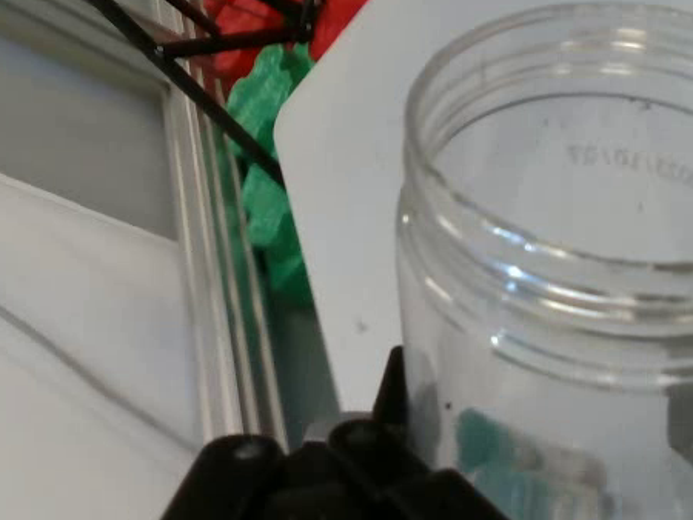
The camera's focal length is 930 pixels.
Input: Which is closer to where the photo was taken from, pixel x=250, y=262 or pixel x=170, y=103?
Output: Pixel x=250, y=262.
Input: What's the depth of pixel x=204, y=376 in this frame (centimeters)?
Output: 86cm.
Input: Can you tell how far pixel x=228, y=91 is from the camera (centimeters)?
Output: 114cm.
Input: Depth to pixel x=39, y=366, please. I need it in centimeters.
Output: 79cm.
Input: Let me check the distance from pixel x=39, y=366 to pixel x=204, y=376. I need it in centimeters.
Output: 14cm.
